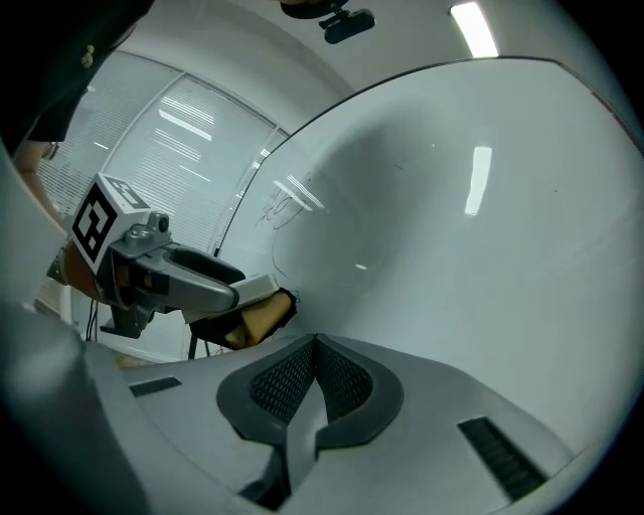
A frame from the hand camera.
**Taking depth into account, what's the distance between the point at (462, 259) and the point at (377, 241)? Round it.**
about 7 centimeters

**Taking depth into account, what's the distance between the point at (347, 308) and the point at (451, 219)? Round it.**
about 12 centimeters

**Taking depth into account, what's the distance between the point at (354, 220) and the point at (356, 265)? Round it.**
about 5 centimeters

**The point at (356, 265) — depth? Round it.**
about 15 centimeters

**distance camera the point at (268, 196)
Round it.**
about 41 centimeters

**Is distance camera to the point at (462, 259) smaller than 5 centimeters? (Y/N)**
N

